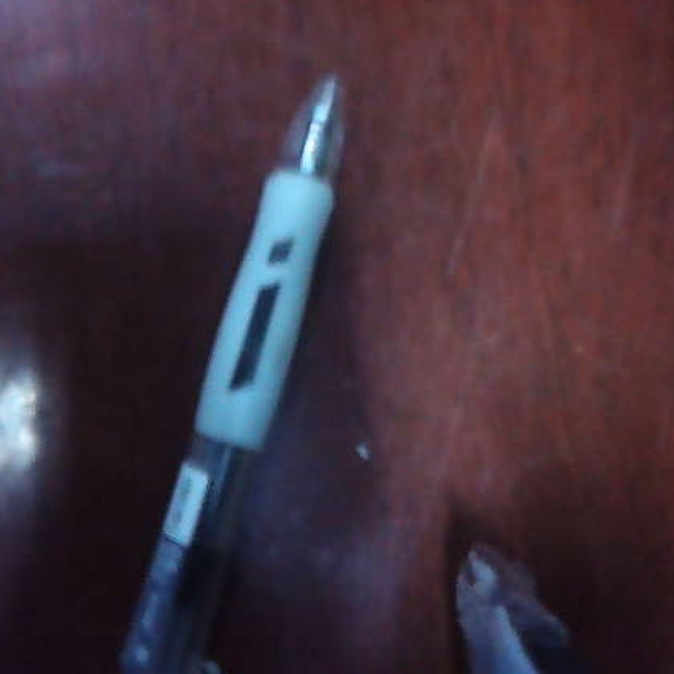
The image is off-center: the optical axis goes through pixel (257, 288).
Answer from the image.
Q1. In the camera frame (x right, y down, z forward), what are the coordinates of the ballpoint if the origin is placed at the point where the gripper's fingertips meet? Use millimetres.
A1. (10, -32, 6)

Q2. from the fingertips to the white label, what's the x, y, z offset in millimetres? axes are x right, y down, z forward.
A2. (0, -11, 5)

